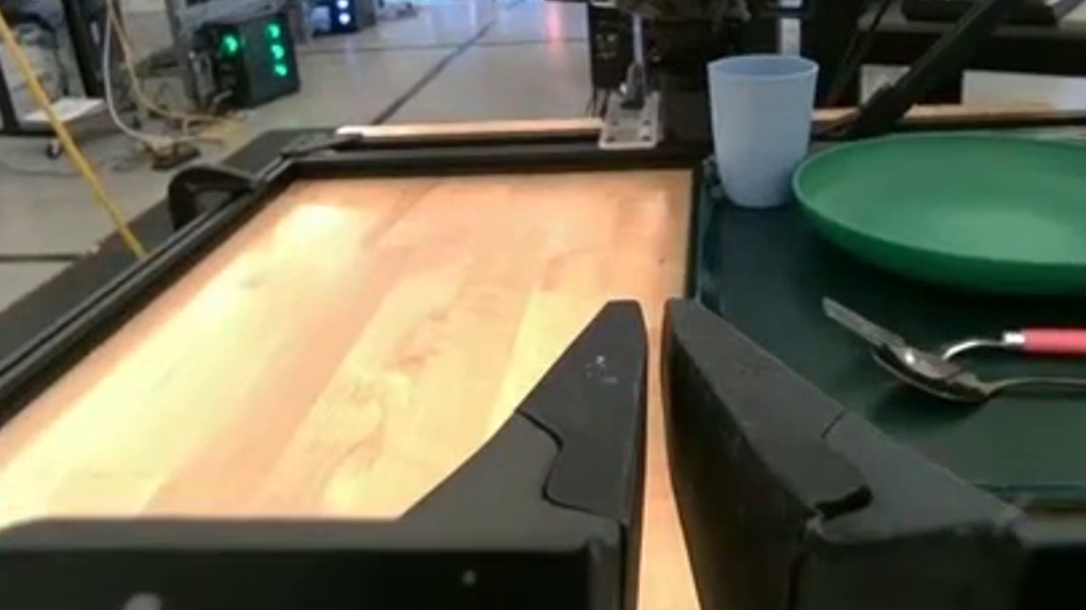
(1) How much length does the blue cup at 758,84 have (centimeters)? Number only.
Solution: 11.7
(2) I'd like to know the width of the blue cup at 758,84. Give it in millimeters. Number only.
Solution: 71
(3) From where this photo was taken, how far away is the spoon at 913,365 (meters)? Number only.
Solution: 0.424
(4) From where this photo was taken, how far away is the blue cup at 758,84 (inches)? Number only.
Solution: 24.6
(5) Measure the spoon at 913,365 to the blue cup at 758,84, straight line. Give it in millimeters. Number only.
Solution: 261
